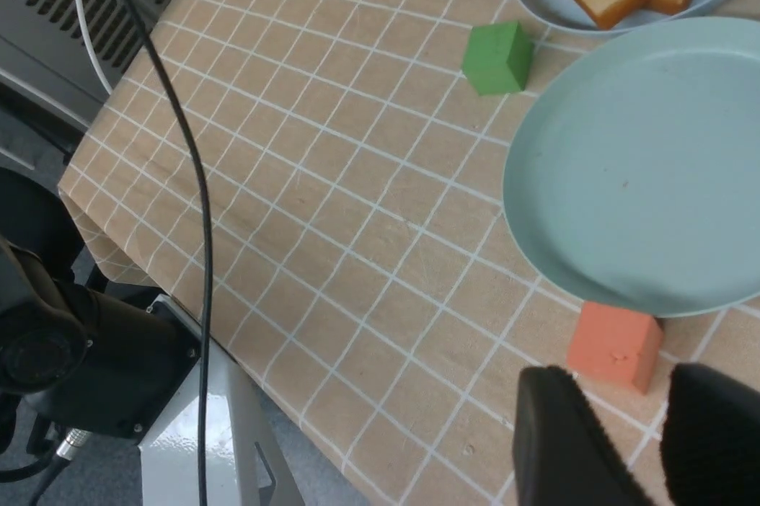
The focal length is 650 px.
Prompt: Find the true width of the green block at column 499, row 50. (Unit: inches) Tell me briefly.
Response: Close to 1.9 inches.

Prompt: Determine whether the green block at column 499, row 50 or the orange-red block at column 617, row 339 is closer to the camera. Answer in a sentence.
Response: It looks like the orange-red block is nearer.

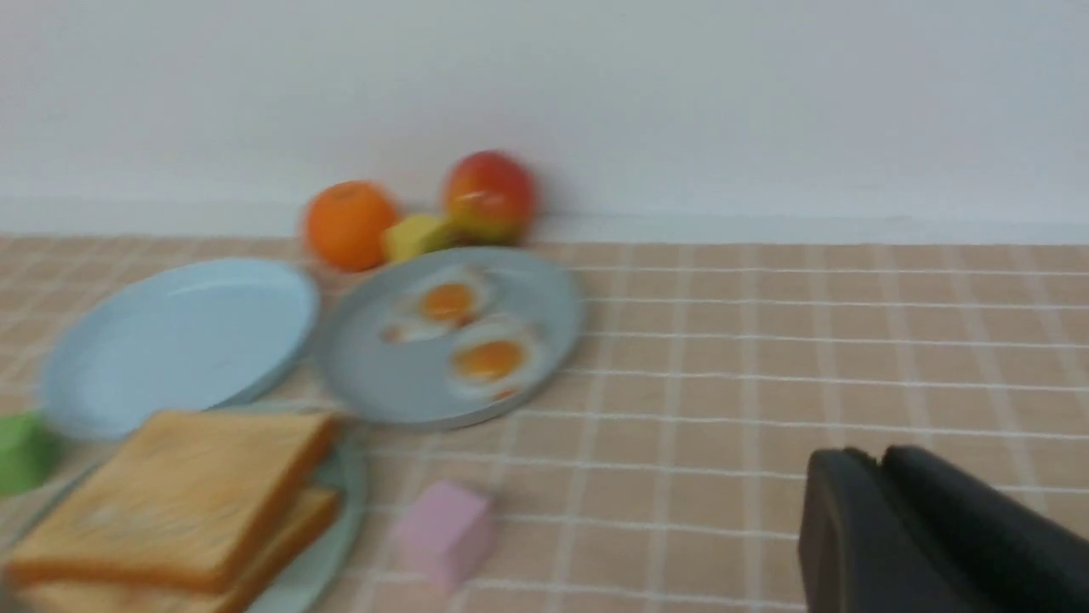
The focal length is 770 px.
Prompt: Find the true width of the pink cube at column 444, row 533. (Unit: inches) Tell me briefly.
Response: Close to 1.8 inches.

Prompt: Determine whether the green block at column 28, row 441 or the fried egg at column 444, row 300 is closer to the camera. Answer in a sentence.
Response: It looks like the green block is nearer.

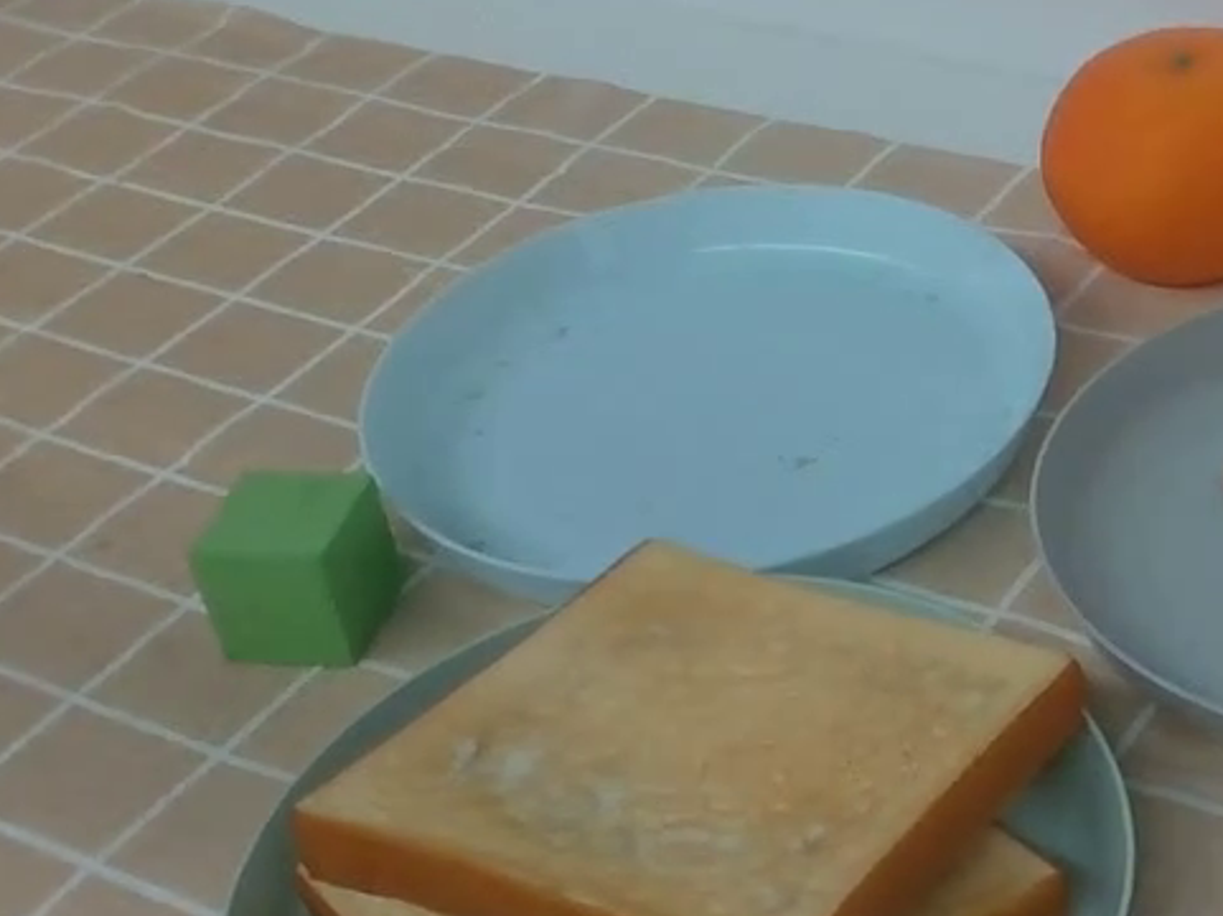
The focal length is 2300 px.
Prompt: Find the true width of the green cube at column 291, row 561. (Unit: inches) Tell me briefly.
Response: Close to 2.0 inches.

